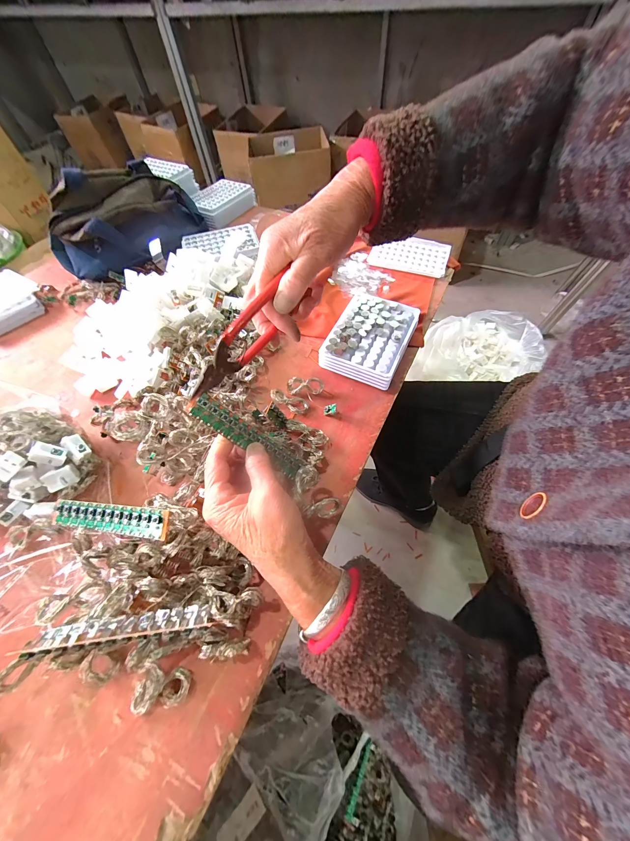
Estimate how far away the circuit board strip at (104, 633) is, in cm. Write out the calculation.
Endpoints: (26, 645), (212, 616)
Physical size ≈ 13.6 cm
Size in pixels = √((212 − 26)² + (645 − 616)²) = 188 px
Focal length ≈ 280 px
Depth = focal length × physical size ÷ size in pixels = 280 × 13.6 ÷ 188 = 20.3 cm
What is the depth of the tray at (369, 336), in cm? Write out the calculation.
Endpoints: (385, 299), (350, 378)
Physical size ≈ 11.5 cm
Size in pixels = √((385 − 350)² + (378 − 299)²) = 86 px
Depth = focal length × physical size ÷ size in pixels = 280 × 11.5 ÷ 86 = 37.4 cm
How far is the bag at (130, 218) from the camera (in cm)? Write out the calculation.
Endpoints: (49, 226), (207, 226)
Physical size ≈ 26.4 cm
Size in pixels = 207 − 49 = 158 px
Depth = focal length × physical size ÷ size in pixels = 280 × 26.4 ÷ 158 = 46.8 cm
